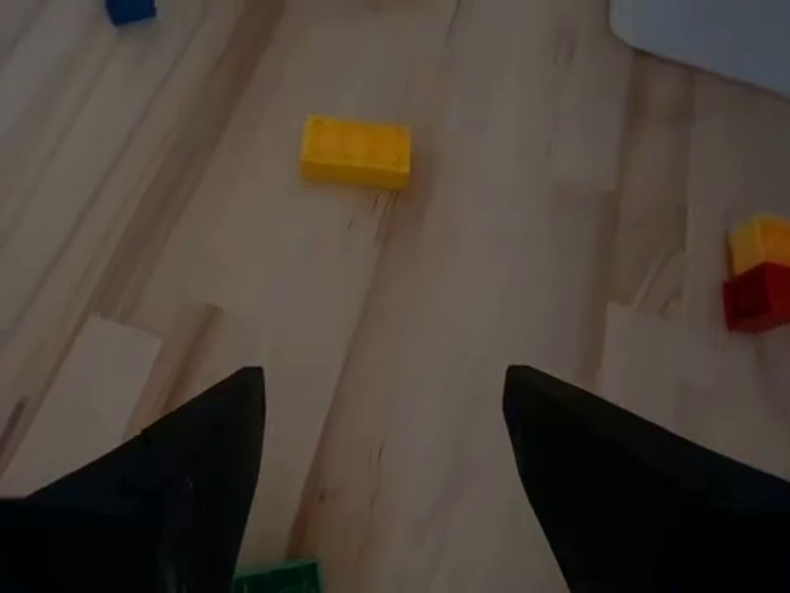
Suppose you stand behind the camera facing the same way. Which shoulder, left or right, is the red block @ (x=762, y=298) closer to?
right
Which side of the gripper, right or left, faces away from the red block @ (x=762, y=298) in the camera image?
left
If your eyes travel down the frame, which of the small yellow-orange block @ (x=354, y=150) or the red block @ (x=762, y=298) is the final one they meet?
the red block
